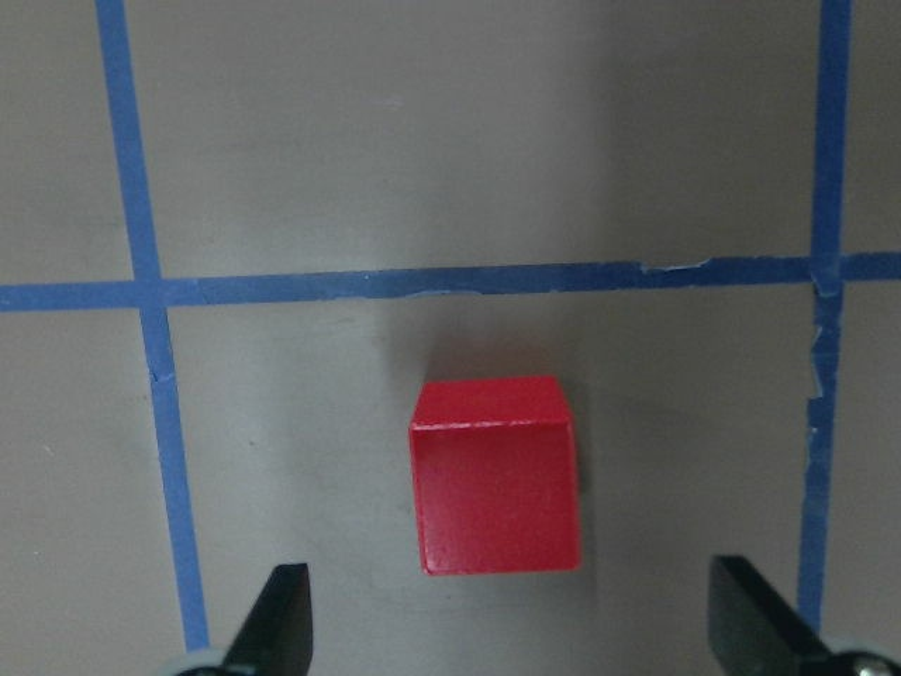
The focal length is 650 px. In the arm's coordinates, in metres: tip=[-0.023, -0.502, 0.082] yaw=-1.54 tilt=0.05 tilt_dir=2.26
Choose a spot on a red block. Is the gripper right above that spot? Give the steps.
Red block: at (493, 444)
Going straight down, the gripper lands at: (501, 520)
Error right in the image: about -0.002 m
Error up in the image: about 0.023 m
Image right, in the arm's axes = (cos(yaw), sin(yaw)) = (cos(-1.54), sin(-1.54)) = (0.031, -1.000)
Image up, in the arm's axes = (-sin(yaw), cos(yaw)) = (1.000, 0.031)
Move = error right * image right + error up * image up = -0.002 * (0.031, -1.000) + 0.023 * (1.000, 0.031) = (0.023, 0.003) m
New position = tip + move = (-0.023, -0.502) + (0.023, 0.003) = (0.000, -0.499) m
Length of the move = sqrt(0.023^2 + 0.003^2) = 0.023 m
Lined up (within 0.02 m)? 0.023 >= 0.02, so no
